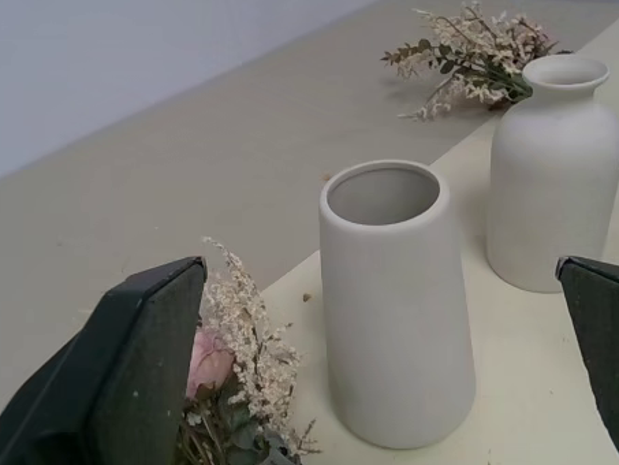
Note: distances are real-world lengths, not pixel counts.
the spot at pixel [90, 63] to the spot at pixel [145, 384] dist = 0.63 m.
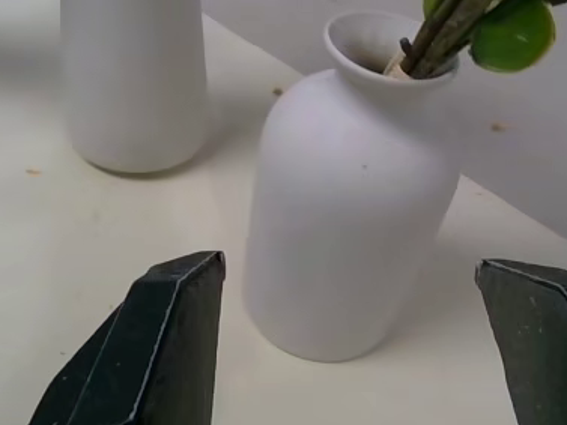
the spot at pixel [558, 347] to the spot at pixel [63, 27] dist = 0.27 m.
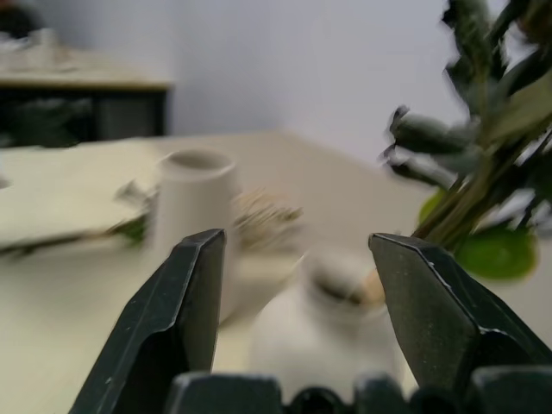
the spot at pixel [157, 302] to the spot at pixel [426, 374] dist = 0.06 m.
